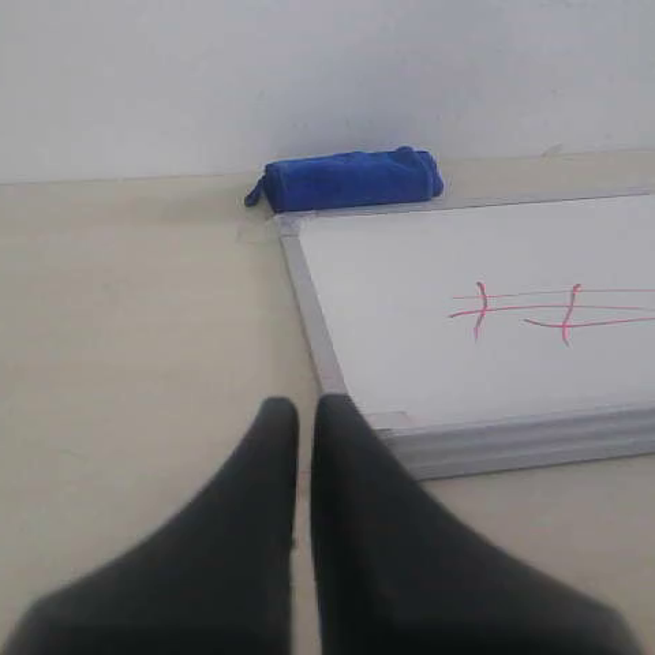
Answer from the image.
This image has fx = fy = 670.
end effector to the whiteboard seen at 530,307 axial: 0.339 meters
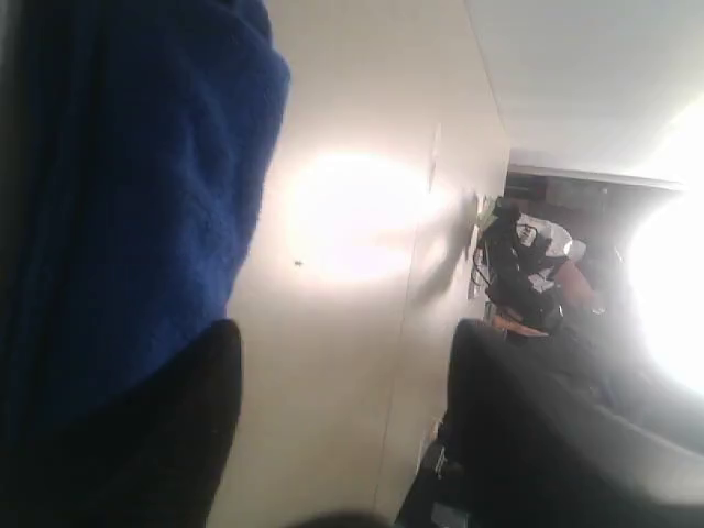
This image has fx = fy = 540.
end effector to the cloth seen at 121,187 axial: 0.038 meters
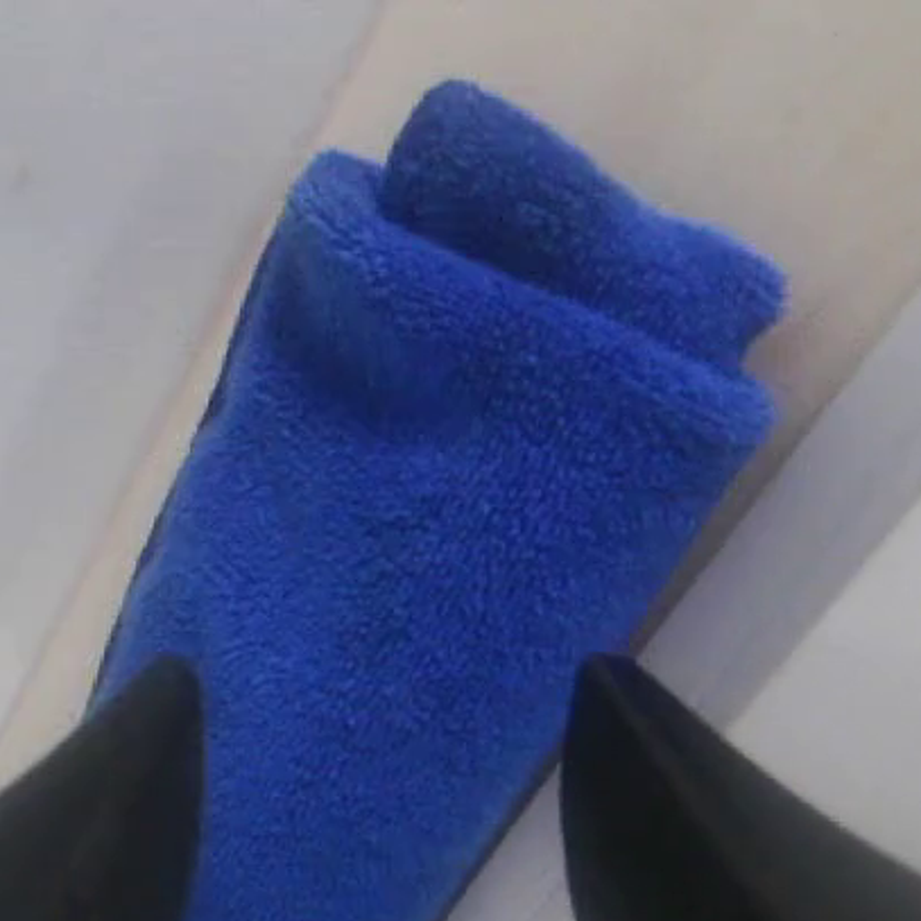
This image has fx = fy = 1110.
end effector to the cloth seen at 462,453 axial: 0.033 meters
